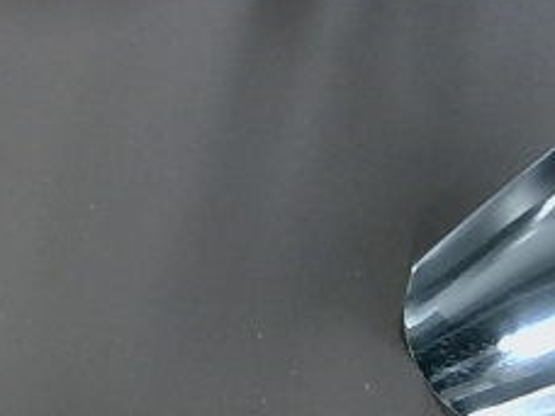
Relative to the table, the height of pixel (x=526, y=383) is 15 mm.
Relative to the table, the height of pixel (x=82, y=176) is 0 mm.
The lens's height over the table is 419 mm.
